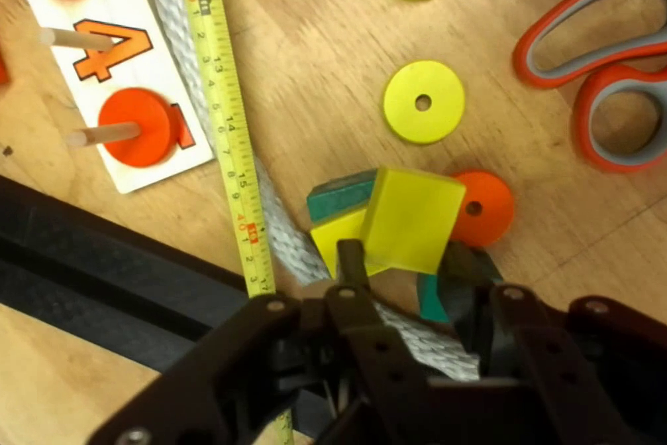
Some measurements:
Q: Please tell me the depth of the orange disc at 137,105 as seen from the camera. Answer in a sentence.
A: The orange disc at 137,105 sits 22.3 cm from the camera.
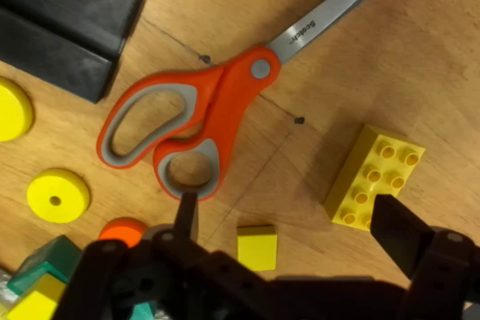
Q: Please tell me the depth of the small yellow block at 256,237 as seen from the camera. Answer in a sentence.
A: The small yellow block at 256,237 sits 22.7 cm from the camera.
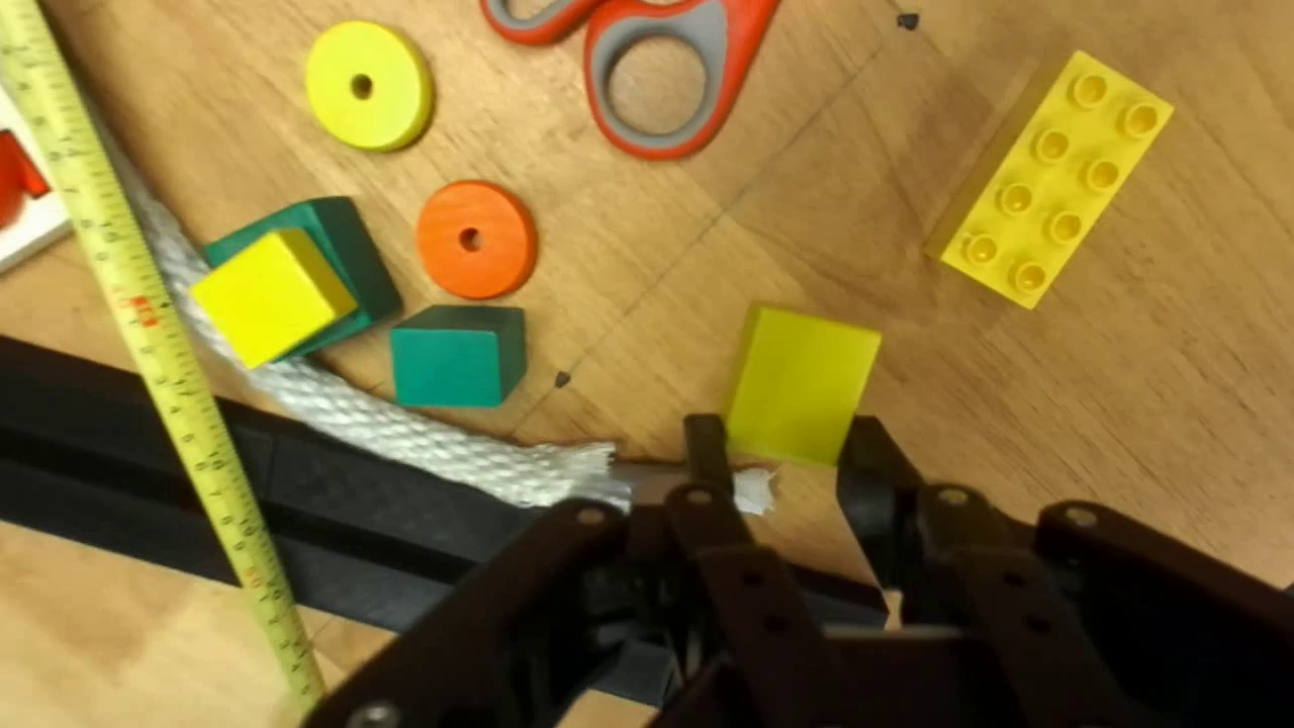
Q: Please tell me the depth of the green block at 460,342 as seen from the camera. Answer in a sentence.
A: The green block at 460,342 sits 21.8 cm from the camera.
